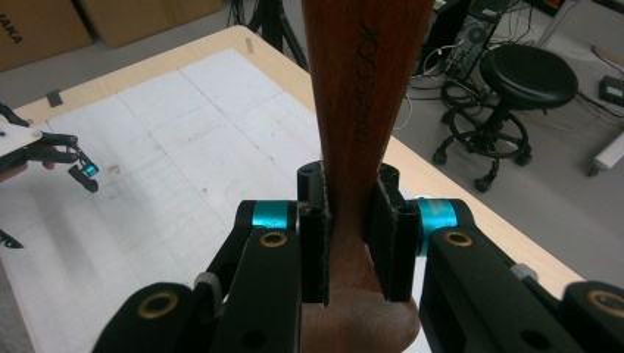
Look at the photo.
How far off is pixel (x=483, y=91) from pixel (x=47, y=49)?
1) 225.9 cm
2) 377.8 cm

1

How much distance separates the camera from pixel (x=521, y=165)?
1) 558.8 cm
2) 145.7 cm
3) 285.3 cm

2

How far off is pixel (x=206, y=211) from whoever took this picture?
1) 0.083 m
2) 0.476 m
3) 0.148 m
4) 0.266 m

2

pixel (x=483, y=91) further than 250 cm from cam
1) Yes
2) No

2

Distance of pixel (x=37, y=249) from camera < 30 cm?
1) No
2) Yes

1

